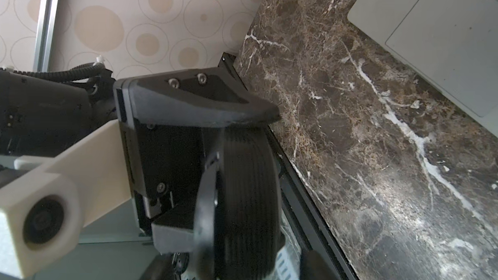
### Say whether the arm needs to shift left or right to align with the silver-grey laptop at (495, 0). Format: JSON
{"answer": "right"}

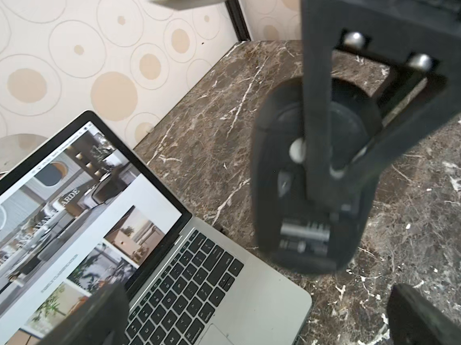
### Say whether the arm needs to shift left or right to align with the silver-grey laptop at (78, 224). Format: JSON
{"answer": "left"}

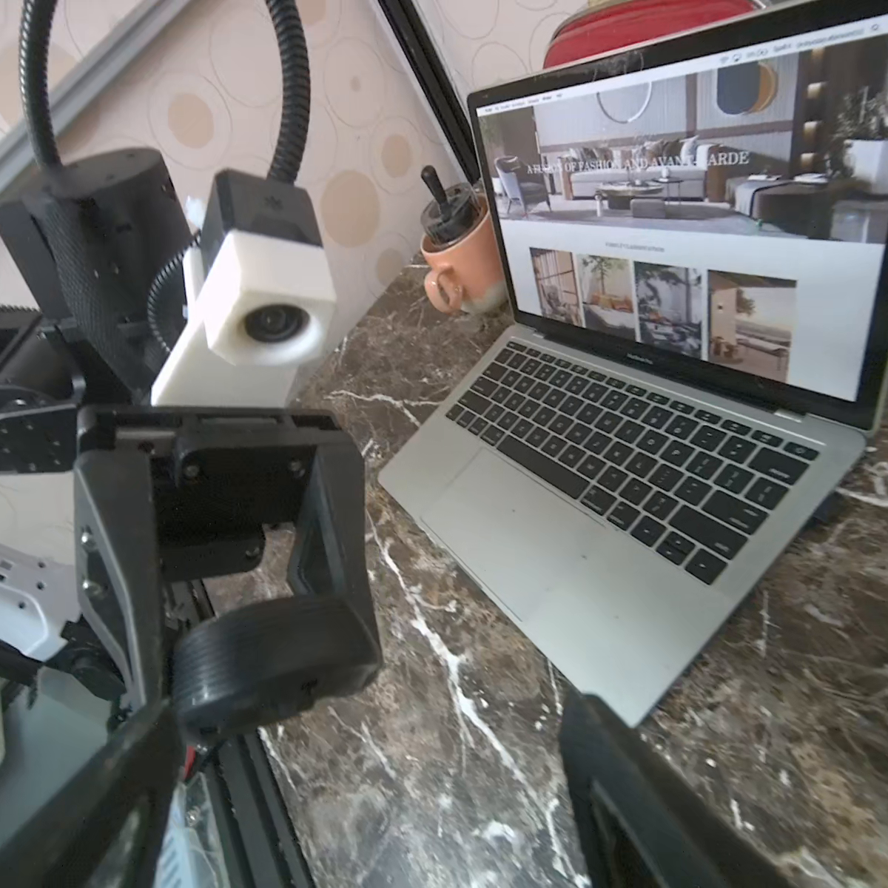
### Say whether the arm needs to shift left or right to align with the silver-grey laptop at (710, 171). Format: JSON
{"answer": "right"}

